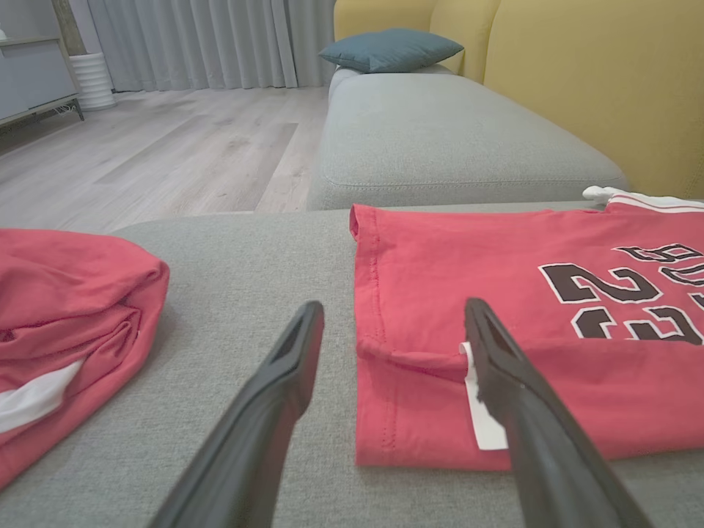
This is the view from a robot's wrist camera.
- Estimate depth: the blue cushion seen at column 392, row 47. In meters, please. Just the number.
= 1.486
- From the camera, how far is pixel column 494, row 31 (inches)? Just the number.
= 50.6
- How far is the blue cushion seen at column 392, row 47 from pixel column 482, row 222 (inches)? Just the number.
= 57.1
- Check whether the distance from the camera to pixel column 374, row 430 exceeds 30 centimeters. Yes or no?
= No
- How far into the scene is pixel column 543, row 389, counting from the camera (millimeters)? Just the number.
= 68
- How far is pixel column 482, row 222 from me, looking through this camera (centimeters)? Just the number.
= 31.4
